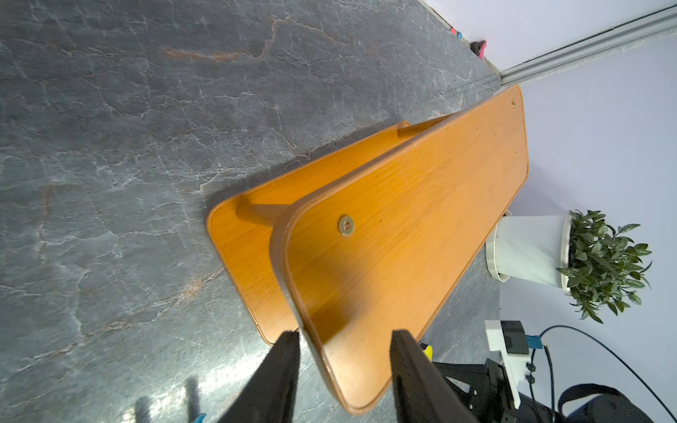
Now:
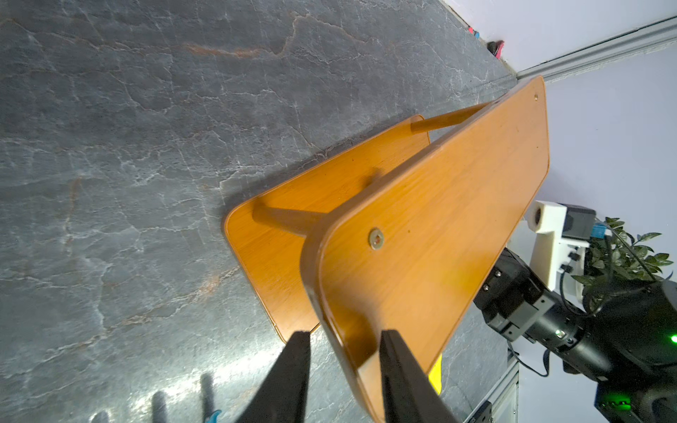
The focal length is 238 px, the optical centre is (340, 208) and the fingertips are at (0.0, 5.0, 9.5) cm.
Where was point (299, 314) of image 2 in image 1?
[282, 314]
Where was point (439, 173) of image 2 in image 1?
[409, 171]
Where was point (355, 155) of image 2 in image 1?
[341, 158]
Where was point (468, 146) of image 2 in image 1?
[442, 144]
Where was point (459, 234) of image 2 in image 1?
[433, 229]
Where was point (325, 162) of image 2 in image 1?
[310, 164]
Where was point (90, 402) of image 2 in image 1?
[69, 410]
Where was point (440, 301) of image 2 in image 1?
[415, 291]
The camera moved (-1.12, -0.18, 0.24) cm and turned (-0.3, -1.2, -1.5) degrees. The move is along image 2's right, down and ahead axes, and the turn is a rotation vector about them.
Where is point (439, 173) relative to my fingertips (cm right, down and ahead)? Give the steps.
Same point in image 1: (409, 171)
Lens distortion: small
Corrected for the turn = (409, 171) rotated by (0.3, 1.2, 1.5) degrees = (415, 171)
Disparity in x = 415 - 439 = -24 px
Pixels from centre = 415 - 340 = 75 px
Depth = (focal length × move right - pixels from centre × move ahead) / disparity = (238 × (-1.12) - 75 × 0.24) / (-24) = (-266.56 - 18) / (-24) = -284.56 / (-24) = 11.9 cm
Right of the camera ≈ 4.9 cm
Down from the camera ≈ -1.6 cm
Offset = (right, down, depth) - fingertips = (4.9, -1.6, 11.9) - (0.0, 5.0, 9.5) = (4.9, -6.6, 2.4) cm
Between the fingers? no
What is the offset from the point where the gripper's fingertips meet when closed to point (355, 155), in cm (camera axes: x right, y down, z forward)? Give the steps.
Same point in image 1: (341, 158)
Lens distortion: small
Corrected for the turn = (341, 158) rotated by (0.3, 1.2, 1.5) degrees = (347, 157)
Disparity in x = 347 - 355 = -8 px, too small to triangulate
Depth ≈ 26.4 cm
Right of the camera ≈ 1.6 cm
Down from the camera ≈ -5.5 cm
Offset = (right, down, depth) - fingertips = (1.6, -5.5, 26.4) - (0.0, 5.0, 9.5) = (1.6, -10.5, 16.9) cm
Between the fingers? no
